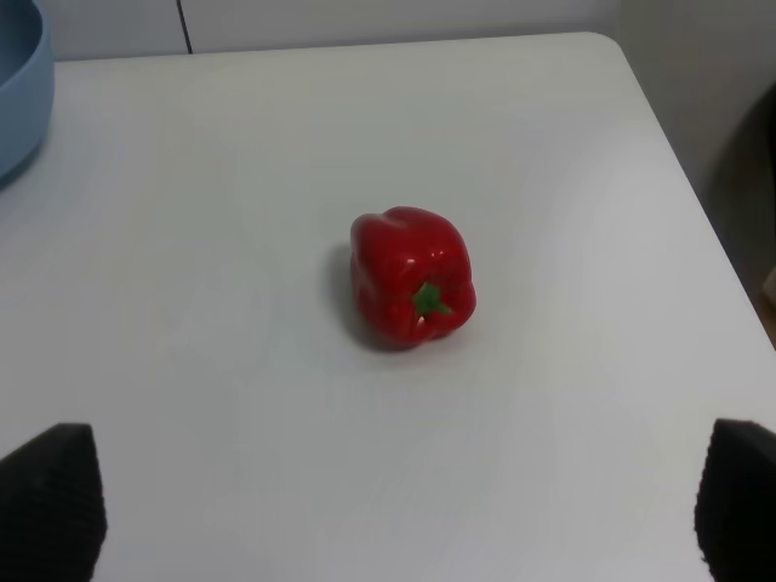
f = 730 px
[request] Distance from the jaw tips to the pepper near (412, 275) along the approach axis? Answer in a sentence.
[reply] Depth-wise, along the approach, the pepper near (412, 275) lies in front of the fingers by 12 inches.
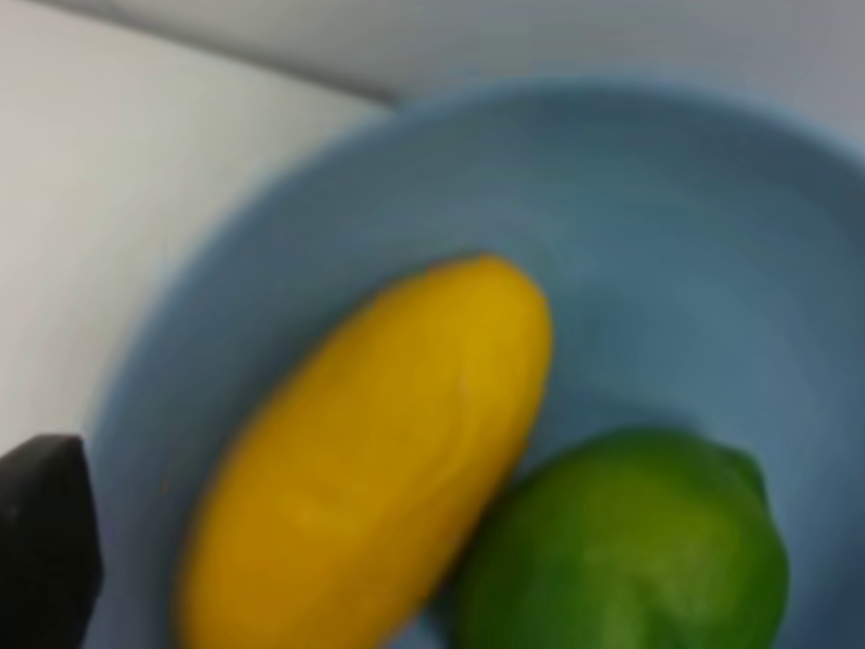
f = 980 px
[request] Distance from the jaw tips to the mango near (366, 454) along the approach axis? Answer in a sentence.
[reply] Depth-wise, along the approach, the mango near (366, 454) lies in front of the fingers by 3 inches.
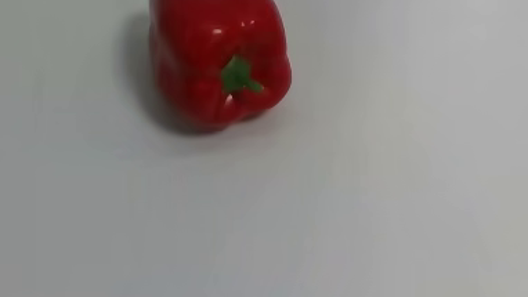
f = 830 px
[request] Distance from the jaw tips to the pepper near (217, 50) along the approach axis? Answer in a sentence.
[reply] Depth-wise, along the approach, the pepper near (217, 50) lies in front of the fingers by 12 inches.
